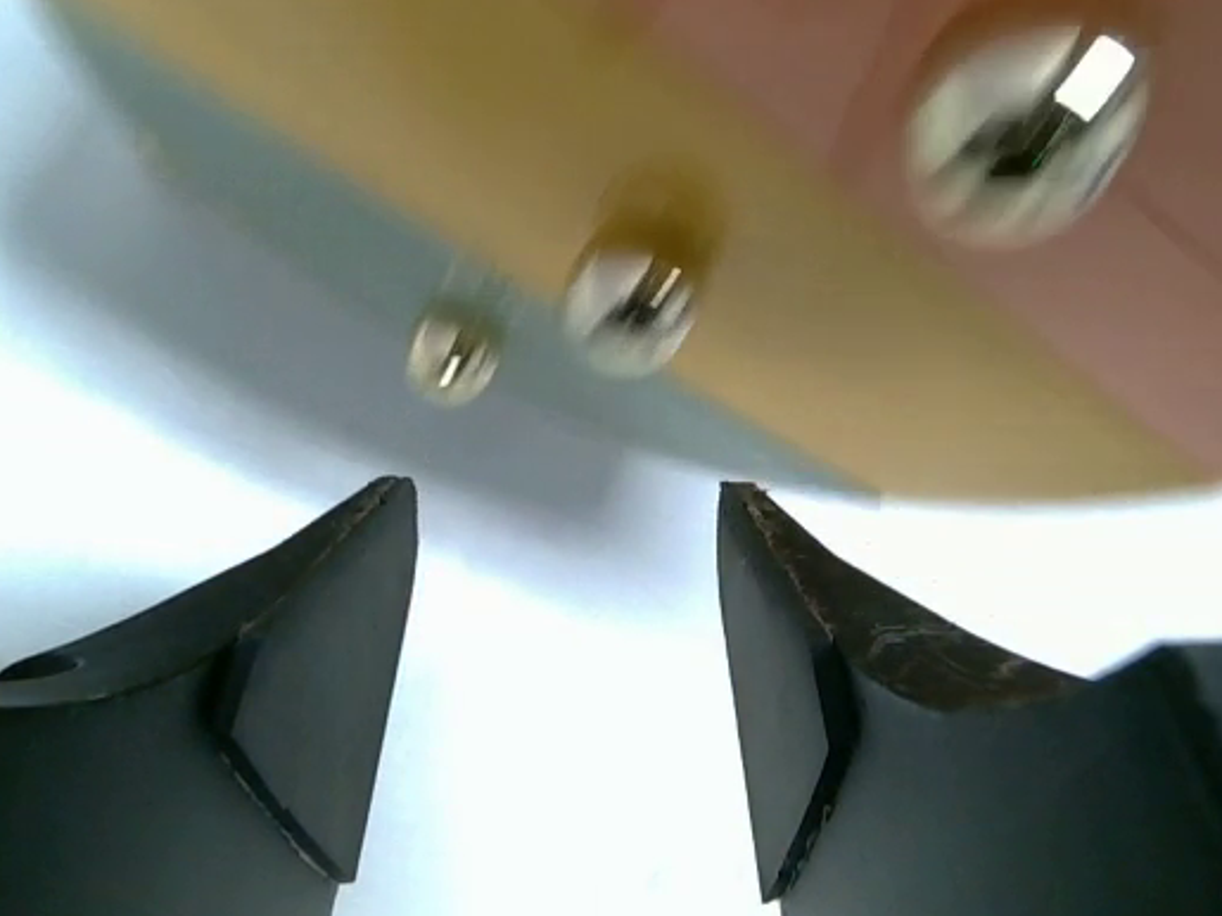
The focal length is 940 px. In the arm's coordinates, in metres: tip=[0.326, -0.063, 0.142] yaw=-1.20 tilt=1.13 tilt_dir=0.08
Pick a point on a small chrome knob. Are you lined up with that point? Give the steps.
Small chrome knob: at (627, 304)
Where the gripper would land if it went straight down: (332, 520)
Offset right in the image ~ 0.003 m
Offset up in the image ~ 0.030 m
Image right, in the arm's axes = (cos(yaw), sin(yaw)) = (cos(-1.20), sin(-1.20)) = (0.362, -0.932)
Image up, in the arm's axes = (-sin(yaw), cos(yaw)) = (0.932, 0.362)
Move = offset right * image right + offset up * image up = 0.003 * (0.362, -0.932) + 0.030 * (0.932, 0.362) = (0.029, 0.008) m
Goal = tip + move = (0.326, -0.063) + (0.029, 0.008) = (0.355, -0.055) m
Distance to move = sqrt(0.029**2 + 0.008**2) = 0.030 m
Lined up (within 0.02 m)? 0.030 >= 0.02, so no
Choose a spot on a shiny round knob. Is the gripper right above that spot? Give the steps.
Shiny round knob: at (454, 352)
Where the gripper would land if it went straight down: (332, 520)
Offset right in the image ~ 0.008 m
Offset up in the image ~ 0.037 m
Image right, in the arm's axes = (cos(yaw), sin(yaw)) = (cos(-1.20), sin(-1.20)) = (0.362, -0.932)
Image up, in the arm's axes = (-sin(yaw), cos(yaw)) = (0.932, 0.362)
Move = offset right * image right + offset up * image up = 0.008 * (0.362, -0.932) + 0.037 * (0.932, 0.362) = (0.037, 0.006) m
Goal = tip + move = (0.326, -0.063) + (0.037, 0.006) = (0.363, -0.057) m
Distance to move = sqrt(0.037**2 + 0.006**2) = 0.037 m
Lined up (within 0.02 m)? 0.037 >= 0.02, so no
